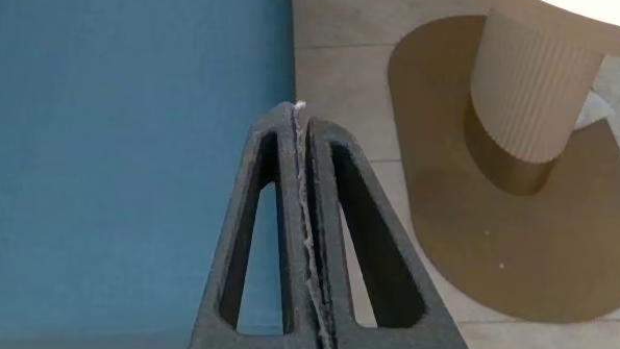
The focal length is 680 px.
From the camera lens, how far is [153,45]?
0.797 meters

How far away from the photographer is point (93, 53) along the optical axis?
788mm

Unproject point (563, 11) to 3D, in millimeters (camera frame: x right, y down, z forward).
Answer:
(135, -88, 383)

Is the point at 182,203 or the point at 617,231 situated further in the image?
the point at 617,231

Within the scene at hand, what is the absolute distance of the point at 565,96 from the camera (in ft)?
3.471

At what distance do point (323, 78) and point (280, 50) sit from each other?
0.622 m

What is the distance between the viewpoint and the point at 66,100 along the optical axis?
73.9cm

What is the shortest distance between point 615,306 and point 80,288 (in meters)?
0.856

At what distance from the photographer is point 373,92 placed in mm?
1392

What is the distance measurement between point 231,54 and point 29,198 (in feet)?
0.927

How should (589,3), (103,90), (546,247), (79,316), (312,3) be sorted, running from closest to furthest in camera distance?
(589,3) → (79,316) → (103,90) → (546,247) → (312,3)

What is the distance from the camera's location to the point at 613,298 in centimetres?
112.2

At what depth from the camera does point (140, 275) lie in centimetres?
60.2

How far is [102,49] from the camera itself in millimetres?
793

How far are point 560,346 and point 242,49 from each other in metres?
0.670

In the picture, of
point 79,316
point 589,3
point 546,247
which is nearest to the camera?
point 589,3

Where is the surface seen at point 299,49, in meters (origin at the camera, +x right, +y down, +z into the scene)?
(-0.027, -0.271, 1.474)

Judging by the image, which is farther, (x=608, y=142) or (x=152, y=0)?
(x=608, y=142)

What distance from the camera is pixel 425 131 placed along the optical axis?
1.329 metres

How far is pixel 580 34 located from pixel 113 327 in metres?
0.421

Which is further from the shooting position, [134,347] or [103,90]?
[103,90]

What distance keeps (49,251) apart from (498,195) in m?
0.847

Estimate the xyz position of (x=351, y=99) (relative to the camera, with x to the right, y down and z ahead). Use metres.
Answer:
(0.078, -0.151, 1.379)
